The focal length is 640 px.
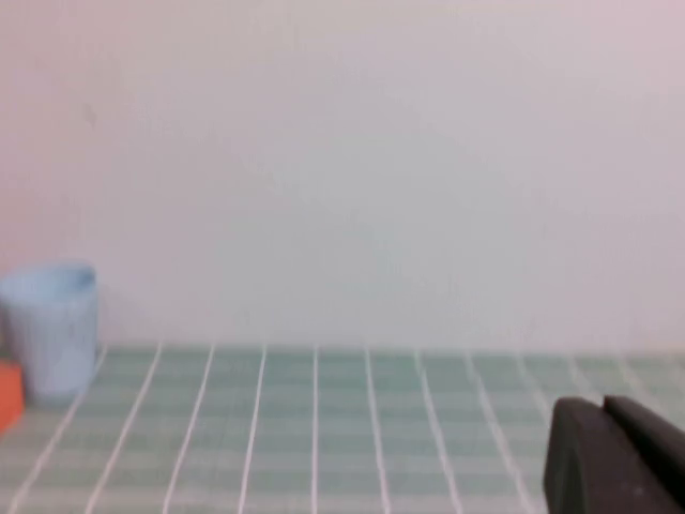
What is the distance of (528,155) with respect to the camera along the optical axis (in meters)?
0.575

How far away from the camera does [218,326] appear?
0.633 m

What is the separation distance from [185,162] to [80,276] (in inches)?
5.70

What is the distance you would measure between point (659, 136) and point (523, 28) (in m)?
0.162

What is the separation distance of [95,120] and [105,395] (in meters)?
0.228

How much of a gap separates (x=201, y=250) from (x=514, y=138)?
0.298 metres

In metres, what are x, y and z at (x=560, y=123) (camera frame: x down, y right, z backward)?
(-0.122, 0.195, -0.562)

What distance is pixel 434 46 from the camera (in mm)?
530

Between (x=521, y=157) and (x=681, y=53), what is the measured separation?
0.150 metres

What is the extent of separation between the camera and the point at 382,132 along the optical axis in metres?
0.560

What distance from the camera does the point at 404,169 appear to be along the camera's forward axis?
22.66 inches

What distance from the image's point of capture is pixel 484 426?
0.497 metres

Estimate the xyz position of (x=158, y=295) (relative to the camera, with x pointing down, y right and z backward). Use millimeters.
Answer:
(29, -167, -619)

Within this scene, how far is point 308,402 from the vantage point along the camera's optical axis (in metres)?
0.512

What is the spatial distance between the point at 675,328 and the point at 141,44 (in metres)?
0.565

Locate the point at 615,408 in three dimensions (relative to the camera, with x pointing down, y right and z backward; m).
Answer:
(0.024, 0.046, -0.106)

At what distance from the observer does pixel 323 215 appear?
592 millimetres

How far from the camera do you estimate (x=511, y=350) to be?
604 mm
